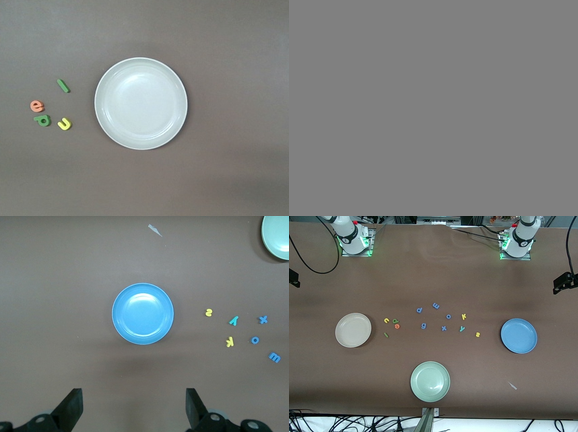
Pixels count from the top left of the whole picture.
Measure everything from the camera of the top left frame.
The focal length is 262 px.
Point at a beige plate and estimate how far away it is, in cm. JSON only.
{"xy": [141, 103], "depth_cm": 57.9}
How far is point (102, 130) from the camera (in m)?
0.595
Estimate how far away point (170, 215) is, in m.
0.635
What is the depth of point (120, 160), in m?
0.608
